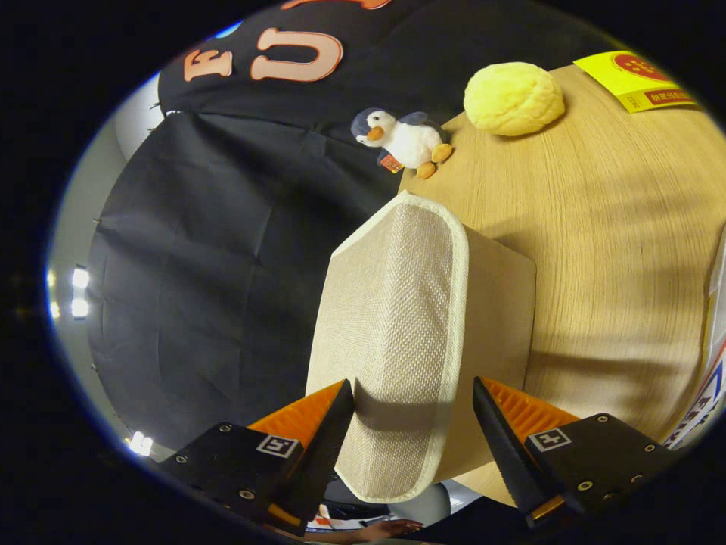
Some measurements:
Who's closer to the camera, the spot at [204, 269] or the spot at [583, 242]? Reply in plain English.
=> The spot at [583, 242], by the look of it.
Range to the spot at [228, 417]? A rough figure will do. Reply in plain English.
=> 29 inches, roughly.
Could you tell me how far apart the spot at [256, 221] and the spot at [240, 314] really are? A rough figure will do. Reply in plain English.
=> My estimate is 15 inches.
